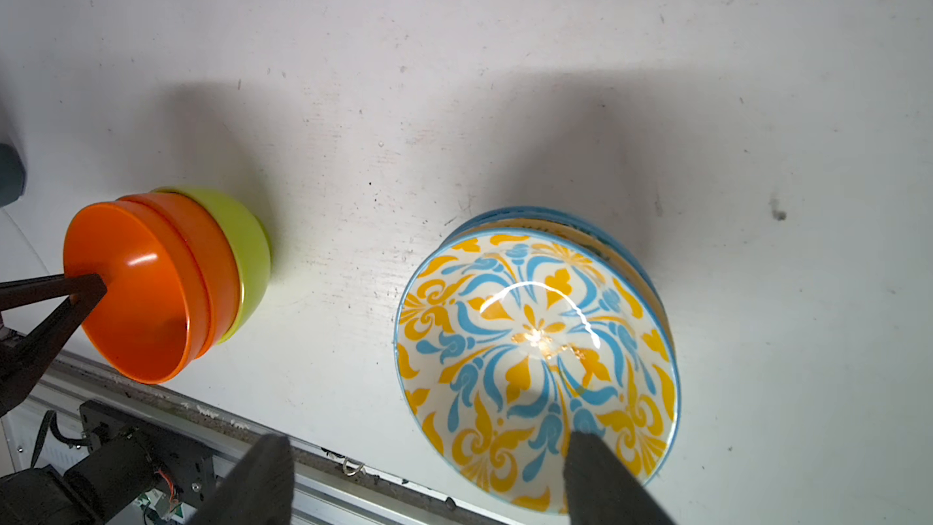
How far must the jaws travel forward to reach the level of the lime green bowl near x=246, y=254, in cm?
19.1 cm
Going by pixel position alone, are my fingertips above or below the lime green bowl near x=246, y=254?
below
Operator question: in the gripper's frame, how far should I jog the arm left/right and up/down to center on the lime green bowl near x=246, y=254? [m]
left 0.125 m; down 0.073 m
